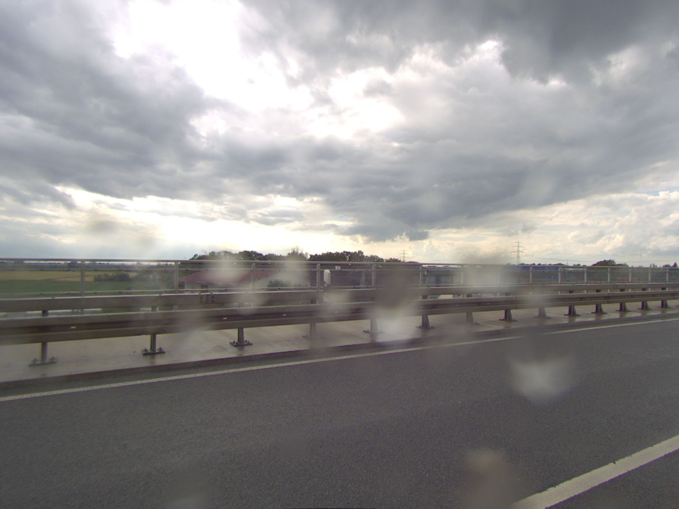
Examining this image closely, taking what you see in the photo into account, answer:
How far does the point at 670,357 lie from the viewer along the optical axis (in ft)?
21.4

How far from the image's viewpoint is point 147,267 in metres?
9.02

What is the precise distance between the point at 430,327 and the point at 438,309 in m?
0.47

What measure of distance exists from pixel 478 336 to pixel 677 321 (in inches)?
246

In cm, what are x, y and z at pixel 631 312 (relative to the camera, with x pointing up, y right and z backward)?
(-155, 811, -1172)

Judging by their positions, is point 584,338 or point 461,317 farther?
point 461,317

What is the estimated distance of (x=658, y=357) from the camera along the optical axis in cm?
654

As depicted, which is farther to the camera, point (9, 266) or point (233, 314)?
point (9, 266)

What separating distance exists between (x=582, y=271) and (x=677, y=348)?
11318 mm

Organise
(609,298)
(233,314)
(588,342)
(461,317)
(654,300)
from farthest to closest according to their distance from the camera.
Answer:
(654,300) → (609,298) → (461,317) → (588,342) → (233,314)

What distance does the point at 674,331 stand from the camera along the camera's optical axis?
911 cm

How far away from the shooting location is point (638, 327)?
9.43m

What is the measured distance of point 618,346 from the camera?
7229 mm

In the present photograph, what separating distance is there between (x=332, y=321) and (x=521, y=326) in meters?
4.13

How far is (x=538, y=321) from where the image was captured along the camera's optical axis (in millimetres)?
11109

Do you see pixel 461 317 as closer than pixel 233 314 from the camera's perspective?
No

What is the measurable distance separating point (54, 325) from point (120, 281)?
351 centimetres

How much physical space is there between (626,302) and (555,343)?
29.0ft

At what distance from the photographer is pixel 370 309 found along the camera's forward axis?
308 inches

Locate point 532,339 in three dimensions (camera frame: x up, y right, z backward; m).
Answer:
(-1.49, 3.50, -7.64)

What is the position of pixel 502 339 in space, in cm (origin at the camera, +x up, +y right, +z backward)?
(-149, 297, -767)

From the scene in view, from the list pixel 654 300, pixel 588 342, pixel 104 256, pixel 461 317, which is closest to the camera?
pixel 588 342

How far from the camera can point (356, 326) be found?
8000mm
